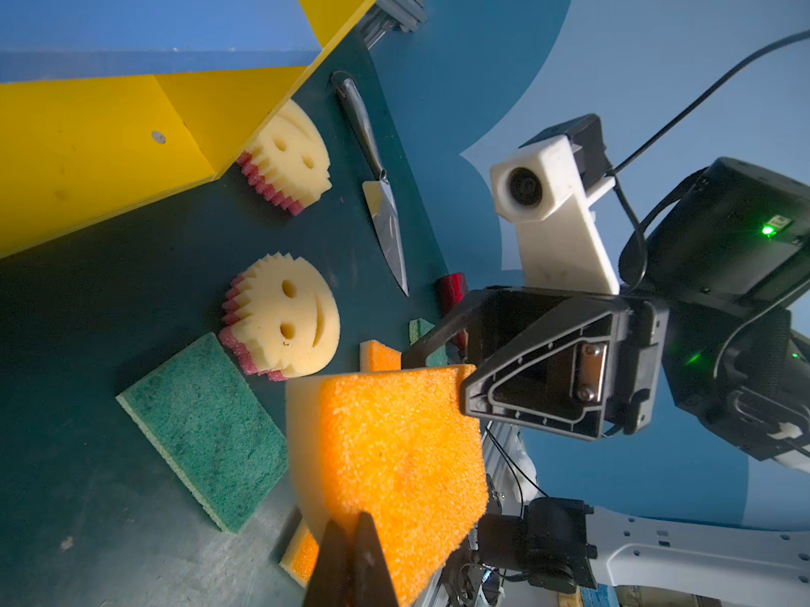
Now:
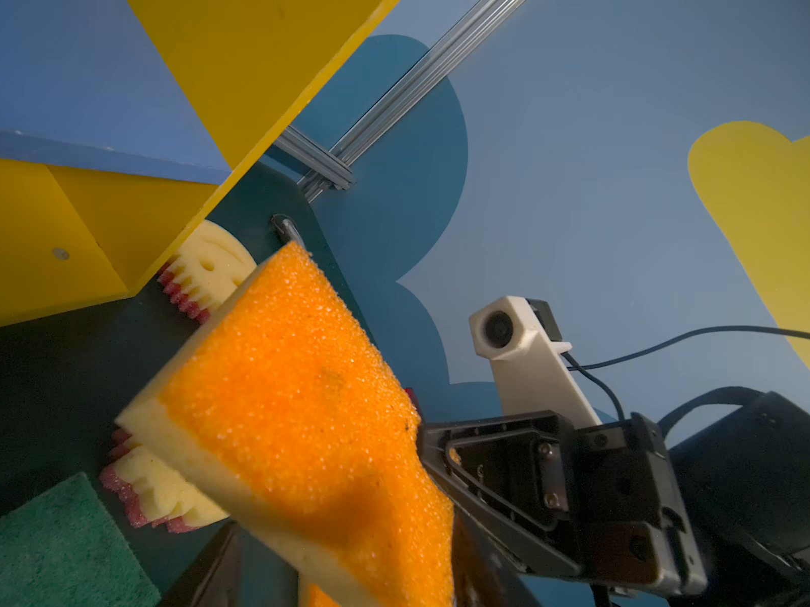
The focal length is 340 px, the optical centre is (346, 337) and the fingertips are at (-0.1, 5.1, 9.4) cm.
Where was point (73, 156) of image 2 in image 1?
[207, 61]
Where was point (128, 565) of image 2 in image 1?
[250, 398]
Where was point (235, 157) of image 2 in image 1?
[326, 34]
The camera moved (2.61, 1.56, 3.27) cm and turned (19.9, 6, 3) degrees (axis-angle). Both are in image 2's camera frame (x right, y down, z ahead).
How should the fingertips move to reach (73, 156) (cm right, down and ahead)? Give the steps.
Match in image 1: (207, 61)
Lens distortion: small
Without the rotation = (207, 61) rotated by (-19.9, -6, -3) degrees = (184, 218)
Shift in x = 184 - 73 = 111 px
Pixels from centre = 184 - 346 = -162 px
Depth = (focal length * move right - pixels from centre * move ahead) / shift = (340 * 2.61 - (-162) * 3.27) / 111 = (887.4 - (-529.74)) / 111 = 1417.14 / 111 = 12.8 cm
Right of the camera ≈ -10.2 cm
Down from the camera ≈ -6.4 cm
Offset = (right, down, depth) - fingertips = (-10.2, -6.4, 12.8) - (-0.1, 5.1, 9.4) = (-10.1, -11.5, 3.4) cm
Would the fingertips close on that exact spot? no
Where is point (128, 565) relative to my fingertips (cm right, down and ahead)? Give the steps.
Match in image 1: (250, 398)
Lens distortion: small
Without the rotation = (250, 398) rotated by (-19.9, -6, -3) degrees = (200, 547)
Shift in x = 200 - 128 = 72 px
Pixels from centre = 200 - 346 = -146 px
Depth = (focal length * move right - pixels from centre * move ahead) / shift = (340 * 2.61 - (-146) * 3.27) / 72 = (887.4 - (-477.42)) / 72 = 1364.82 / 72 = 19.0 cm
Right of the camera ≈ -12.2 cm
Down from the camera ≈ 11.8 cm
Offset = (right, down, depth) - fingertips = (-12.2, 11.8, 19.0) - (-0.1, 5.1, 9.4) = (-12.1, 6.7, 9.6) cm
Would the fingertips close on that exact spot? no
